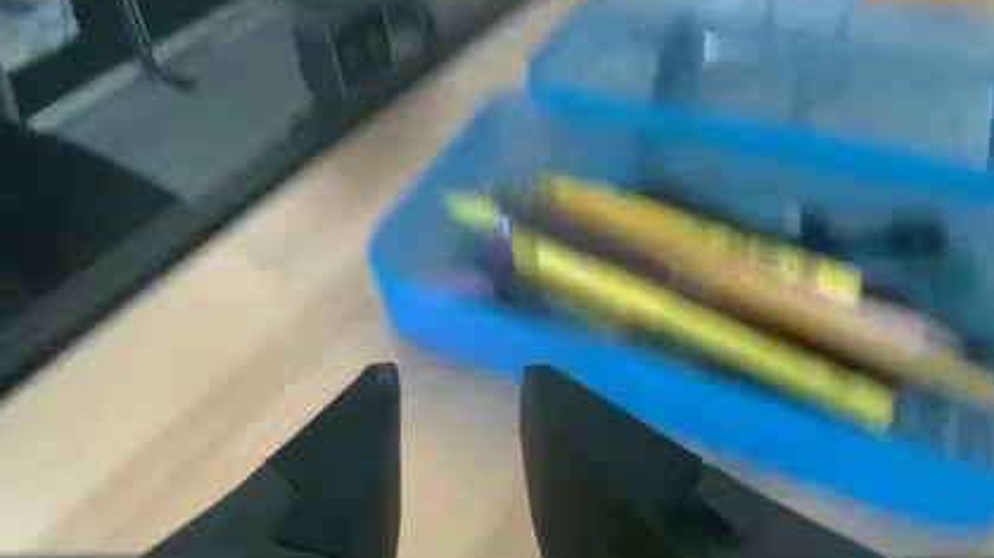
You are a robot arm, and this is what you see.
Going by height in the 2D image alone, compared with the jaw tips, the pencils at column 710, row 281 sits higher.
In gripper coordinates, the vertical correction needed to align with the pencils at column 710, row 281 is 4.0 cm down.
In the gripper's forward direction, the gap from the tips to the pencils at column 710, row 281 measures 16.0 cm.
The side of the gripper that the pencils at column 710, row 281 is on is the right.
